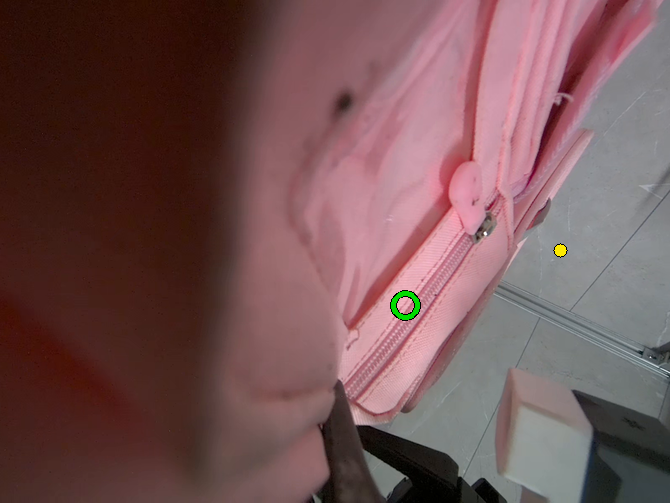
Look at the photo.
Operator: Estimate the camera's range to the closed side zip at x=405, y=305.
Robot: 13.5 cm
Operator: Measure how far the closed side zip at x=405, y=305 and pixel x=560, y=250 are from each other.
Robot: 71.4 cm
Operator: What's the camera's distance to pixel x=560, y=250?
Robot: 67.1 cm
